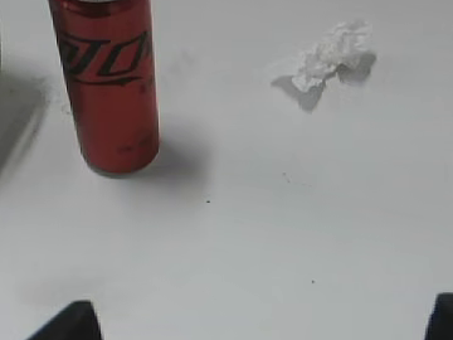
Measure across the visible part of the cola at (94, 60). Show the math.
True span ≈ 5.4 cm
Opposite edges: (62, 63), (153, 55)
Apparent span = sqrt((153 - 62)^2 + (63 - 55)^2) = 91 px
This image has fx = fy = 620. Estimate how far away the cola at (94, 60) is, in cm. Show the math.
Distance from the camera = focal length * true span / apparent span = 620 * 5.4 / 91 = 36.8 cm
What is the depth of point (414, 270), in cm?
41.5
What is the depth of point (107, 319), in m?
0.374
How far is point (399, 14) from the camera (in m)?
0.590
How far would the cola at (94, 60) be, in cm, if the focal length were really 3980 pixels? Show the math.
Distance from the camera = focal length * true span / apparent span = 3980 * 5.4 / 91 = 236.2 cm
